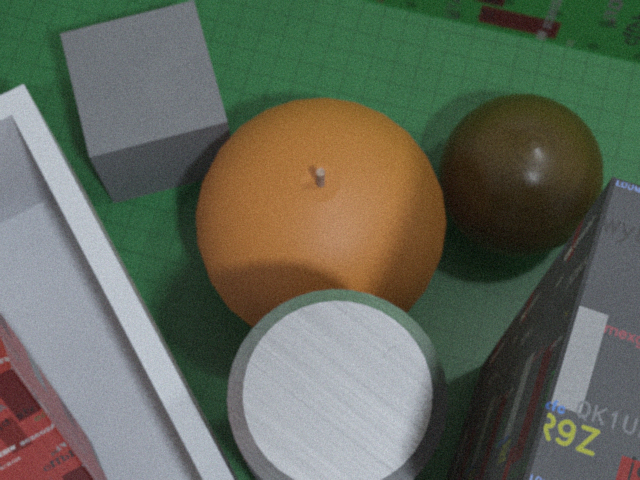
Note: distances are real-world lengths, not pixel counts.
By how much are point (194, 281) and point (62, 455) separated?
0.317 ft

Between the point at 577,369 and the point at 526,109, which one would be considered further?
the point at 526,109

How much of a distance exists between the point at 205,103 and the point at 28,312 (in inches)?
3.96

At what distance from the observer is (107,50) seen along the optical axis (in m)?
0.395

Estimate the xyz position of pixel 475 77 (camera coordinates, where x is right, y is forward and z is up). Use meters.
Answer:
(0.060, 0.444, 0.063)

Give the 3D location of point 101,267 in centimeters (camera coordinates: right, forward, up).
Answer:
(-6.5, 34.4, -0.8)

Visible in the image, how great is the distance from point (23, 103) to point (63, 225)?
74 mm

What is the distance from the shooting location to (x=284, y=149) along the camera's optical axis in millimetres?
355

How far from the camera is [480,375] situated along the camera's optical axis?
1.311ft

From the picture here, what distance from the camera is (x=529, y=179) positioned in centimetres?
37.3

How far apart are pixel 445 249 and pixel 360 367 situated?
0.509ft

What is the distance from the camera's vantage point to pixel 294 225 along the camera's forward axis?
13.69 inches

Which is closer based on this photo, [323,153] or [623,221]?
[623,221]

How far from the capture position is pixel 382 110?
440 millimetres

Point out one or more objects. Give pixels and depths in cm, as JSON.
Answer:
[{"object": "block", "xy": [147, 100], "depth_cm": 38.9}]

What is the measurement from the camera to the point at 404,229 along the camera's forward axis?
35.5cm

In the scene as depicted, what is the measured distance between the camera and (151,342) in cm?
33.7

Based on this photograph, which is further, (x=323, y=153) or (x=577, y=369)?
(x=323, y=153)
